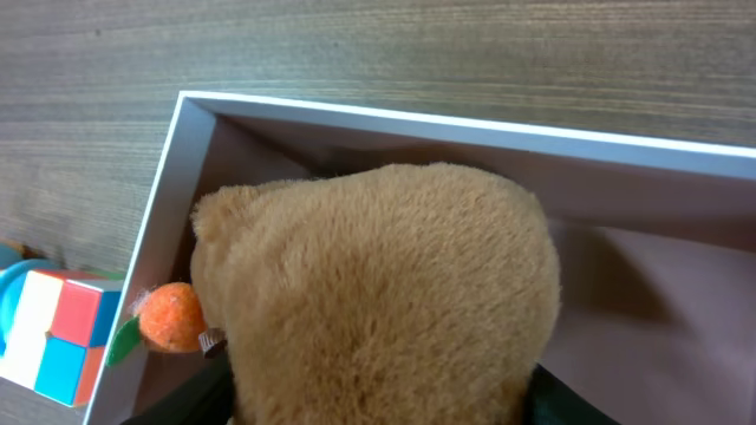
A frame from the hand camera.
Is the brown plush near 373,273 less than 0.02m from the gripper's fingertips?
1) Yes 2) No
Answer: 2
